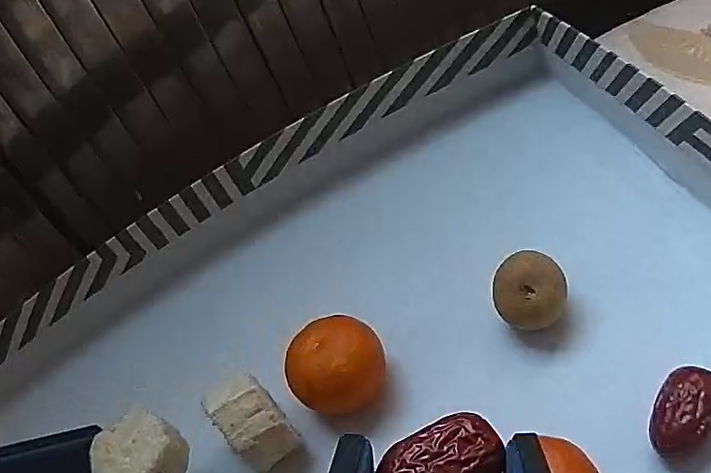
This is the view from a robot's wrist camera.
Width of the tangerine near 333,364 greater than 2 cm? Yes.
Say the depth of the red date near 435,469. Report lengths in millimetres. 112 mm.
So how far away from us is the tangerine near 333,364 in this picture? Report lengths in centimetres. 17.7 cm.
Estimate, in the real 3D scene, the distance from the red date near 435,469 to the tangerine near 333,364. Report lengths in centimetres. 7.3 cm.
